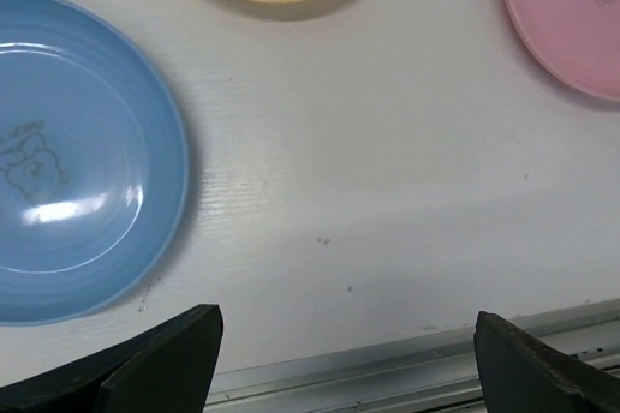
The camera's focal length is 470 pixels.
Turning the picture 90 degrees clockwise into portrait, which half would hold the blue plate at (x=84, y=147), the bottom or top? Return JSON.
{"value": "top"}
Compared with the spot now at the image centre, does the blue plate at (x=84, y=147) slip out of the picture later or earlier when the camera turns left? Return JSON.
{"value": "later"}
